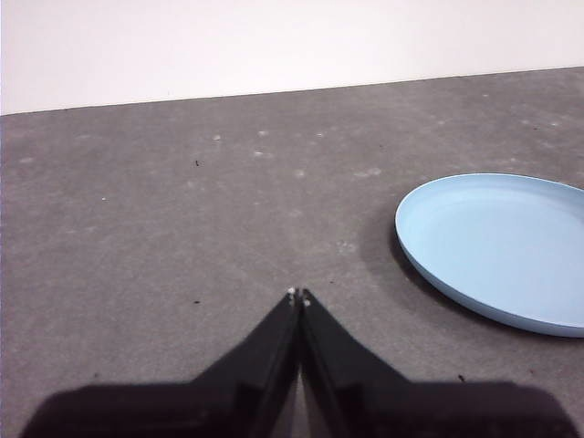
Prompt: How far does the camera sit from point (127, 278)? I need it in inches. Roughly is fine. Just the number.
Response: 13

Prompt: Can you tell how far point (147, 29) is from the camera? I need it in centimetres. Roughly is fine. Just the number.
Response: 67

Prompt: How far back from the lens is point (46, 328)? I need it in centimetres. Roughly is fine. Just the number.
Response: 28

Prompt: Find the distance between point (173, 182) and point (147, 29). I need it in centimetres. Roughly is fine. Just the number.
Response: 35

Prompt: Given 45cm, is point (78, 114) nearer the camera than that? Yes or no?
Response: No

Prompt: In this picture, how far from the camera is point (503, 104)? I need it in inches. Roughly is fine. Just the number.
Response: 27

